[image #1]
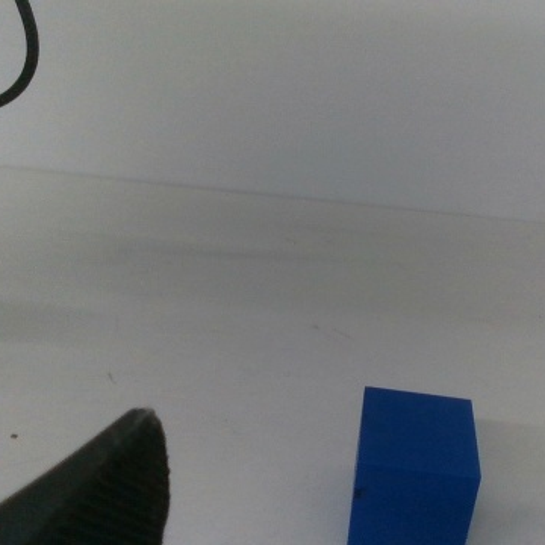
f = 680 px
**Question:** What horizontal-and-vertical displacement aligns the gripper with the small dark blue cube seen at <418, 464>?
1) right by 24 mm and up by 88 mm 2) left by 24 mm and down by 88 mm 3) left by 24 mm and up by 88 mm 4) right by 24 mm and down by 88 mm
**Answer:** 4) right by 24 mm and down by 88 mm

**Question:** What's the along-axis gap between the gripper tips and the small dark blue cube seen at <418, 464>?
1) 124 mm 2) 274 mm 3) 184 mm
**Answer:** 1) 124 mm

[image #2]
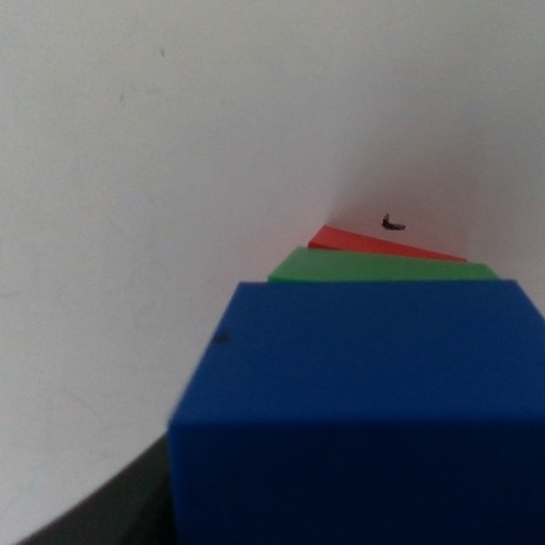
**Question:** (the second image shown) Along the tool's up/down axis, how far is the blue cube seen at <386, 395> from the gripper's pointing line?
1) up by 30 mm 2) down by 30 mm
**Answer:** 1) up by 30 mm

